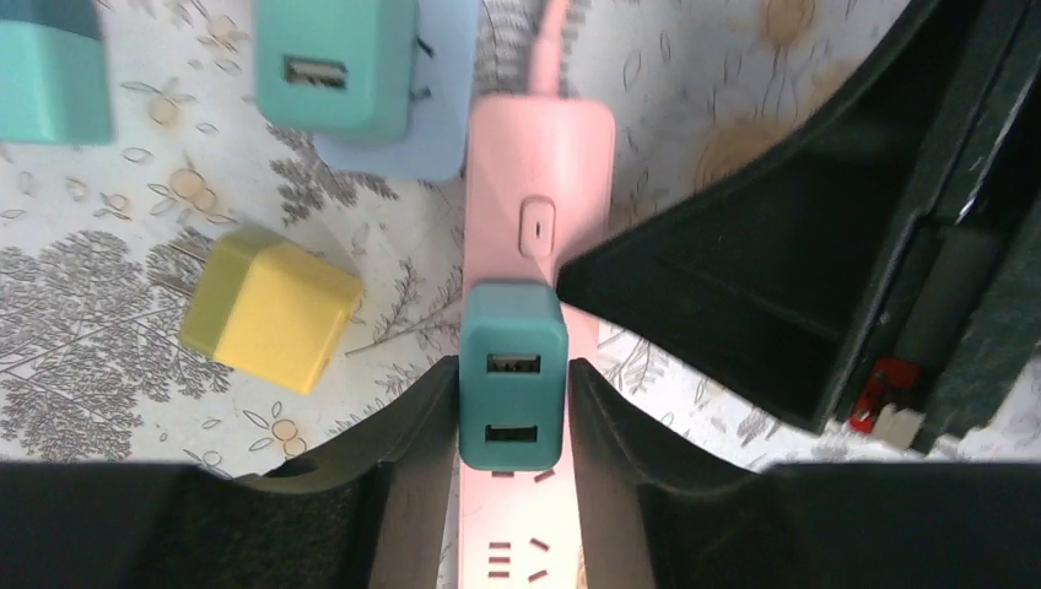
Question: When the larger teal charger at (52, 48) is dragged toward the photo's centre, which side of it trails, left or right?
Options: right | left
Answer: left

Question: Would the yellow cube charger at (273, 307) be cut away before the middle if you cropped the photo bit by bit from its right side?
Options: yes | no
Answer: no

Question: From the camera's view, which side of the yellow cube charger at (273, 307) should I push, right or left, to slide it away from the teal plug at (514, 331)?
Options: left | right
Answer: right

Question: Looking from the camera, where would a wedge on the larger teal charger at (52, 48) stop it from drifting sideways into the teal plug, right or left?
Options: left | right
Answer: right

